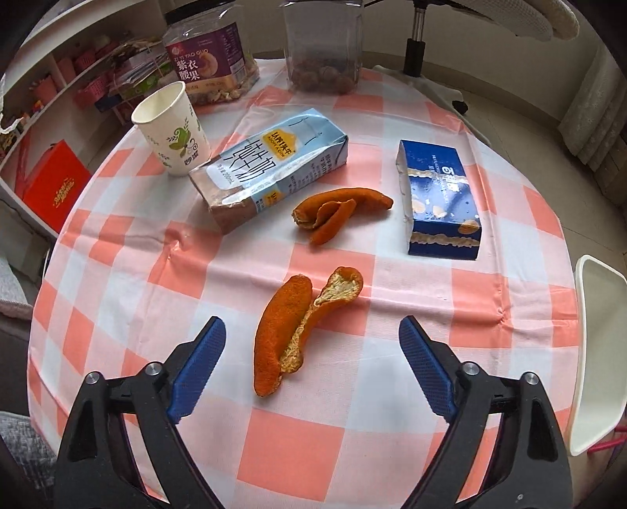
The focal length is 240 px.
Which object lies further away from the lens, the long orange peel at column 290, row 333 or the dark blue biscuit box at column 441, row 196? The more distant is the dark blue biscuit box.
Which object lies further away from the lens, the light blue milk carton at column 270, row 165 or pixel column 240, row 372? The more distant is the light blue milk carton at column 270, row 165.
Which object lies further away from the lens, the paper cup at column 173, row 125 or pixel column 348, row 442? The more distant is the paper cup at column 173, row 125.
Which object lies further away from the lens, pixel column 475, row 91 or pixel column 381, row 335? The more distant is pixel column 475, row 91.
